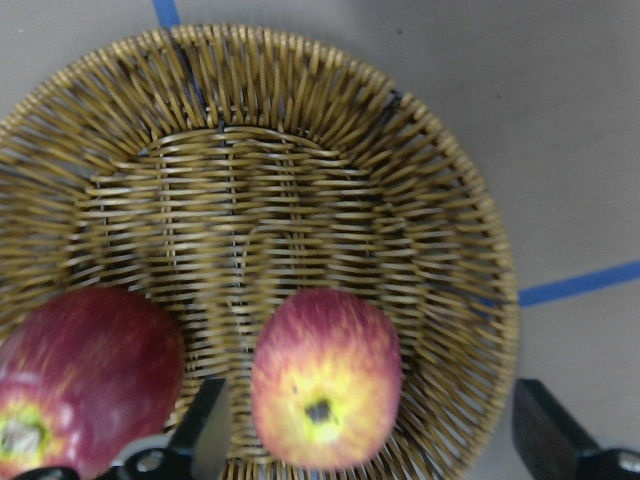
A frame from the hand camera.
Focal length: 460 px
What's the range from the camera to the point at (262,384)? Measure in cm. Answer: 17.9 cm
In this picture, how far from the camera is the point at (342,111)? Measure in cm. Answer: 19.8 cm
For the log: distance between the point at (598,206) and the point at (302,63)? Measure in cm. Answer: 15.9 cm
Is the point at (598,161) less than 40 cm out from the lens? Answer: yes
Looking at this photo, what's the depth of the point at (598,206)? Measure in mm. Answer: 227 mm
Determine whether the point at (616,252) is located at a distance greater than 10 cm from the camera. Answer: yes
